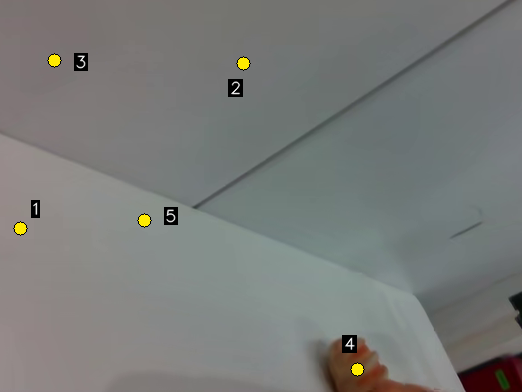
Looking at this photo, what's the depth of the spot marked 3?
280 mm
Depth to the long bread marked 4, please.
478 mm
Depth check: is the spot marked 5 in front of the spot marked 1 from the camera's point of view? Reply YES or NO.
NO
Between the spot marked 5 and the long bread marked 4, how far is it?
236 mm
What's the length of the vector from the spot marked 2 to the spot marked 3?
105 mm
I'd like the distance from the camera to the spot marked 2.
326 mm
